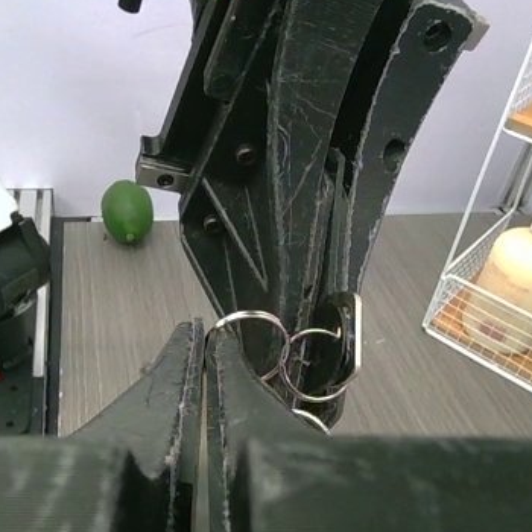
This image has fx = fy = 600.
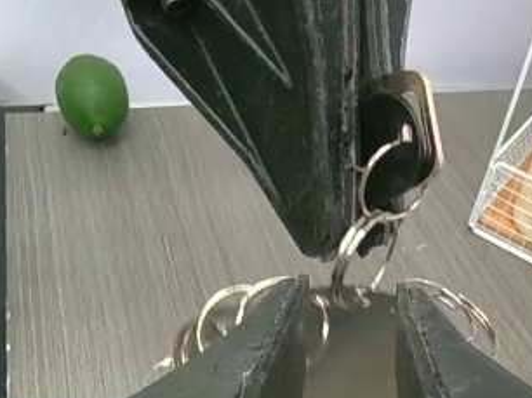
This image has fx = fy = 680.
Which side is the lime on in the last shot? Left
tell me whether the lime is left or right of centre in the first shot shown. Left
